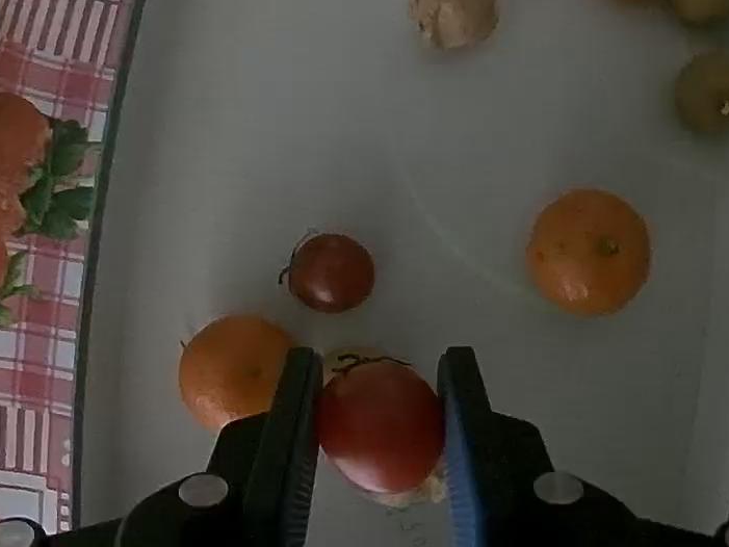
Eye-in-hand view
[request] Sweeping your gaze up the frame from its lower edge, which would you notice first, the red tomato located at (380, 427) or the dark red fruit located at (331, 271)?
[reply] the red tomato
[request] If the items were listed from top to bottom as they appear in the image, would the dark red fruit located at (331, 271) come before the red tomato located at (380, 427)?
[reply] yes
